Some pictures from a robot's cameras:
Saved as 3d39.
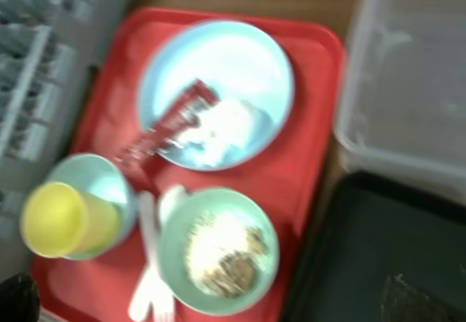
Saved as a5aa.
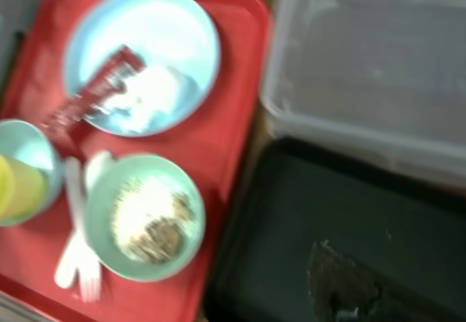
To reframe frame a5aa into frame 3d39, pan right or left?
left
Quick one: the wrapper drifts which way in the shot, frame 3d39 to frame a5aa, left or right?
left
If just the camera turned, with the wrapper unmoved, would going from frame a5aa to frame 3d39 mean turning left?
yes
